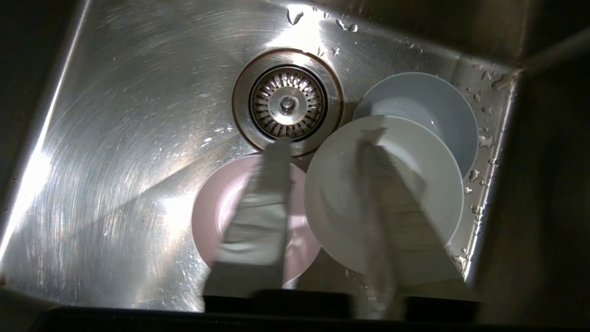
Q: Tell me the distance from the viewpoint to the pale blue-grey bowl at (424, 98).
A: 29.8 centimeters.
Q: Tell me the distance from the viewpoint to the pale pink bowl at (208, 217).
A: 28.9 centimeters.
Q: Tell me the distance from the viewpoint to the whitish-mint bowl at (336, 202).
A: 22.8 centimeters.
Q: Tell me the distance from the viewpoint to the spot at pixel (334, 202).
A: 22.8 centimeters.
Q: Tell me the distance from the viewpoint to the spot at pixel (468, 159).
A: 28.5 centimeters.
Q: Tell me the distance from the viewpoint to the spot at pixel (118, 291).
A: 28.7 centimeters.
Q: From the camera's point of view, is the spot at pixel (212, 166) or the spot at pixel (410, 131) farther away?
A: The spot at pixel (212, 166).
